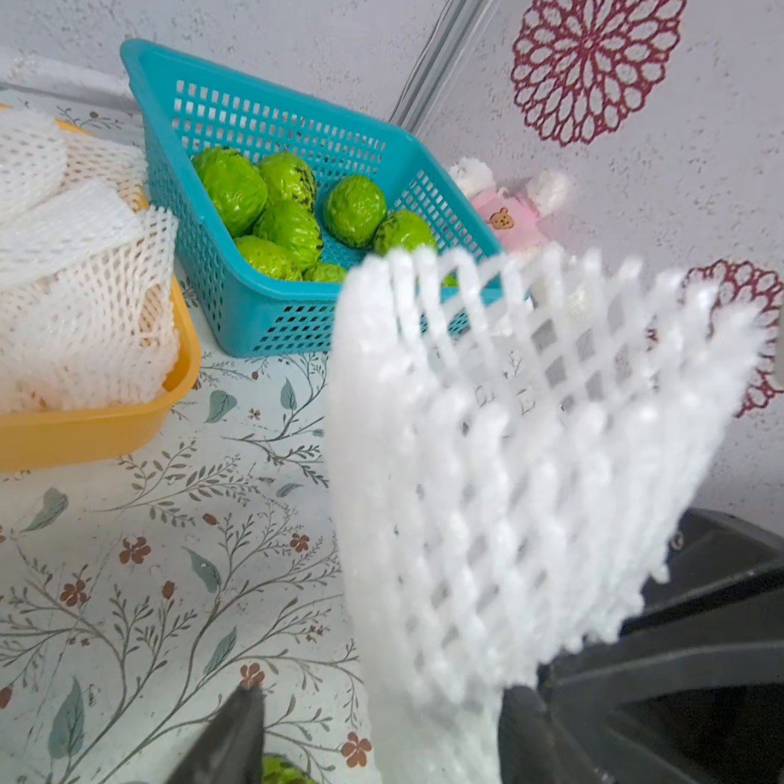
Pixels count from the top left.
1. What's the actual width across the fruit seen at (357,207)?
It measures about 61 mm.
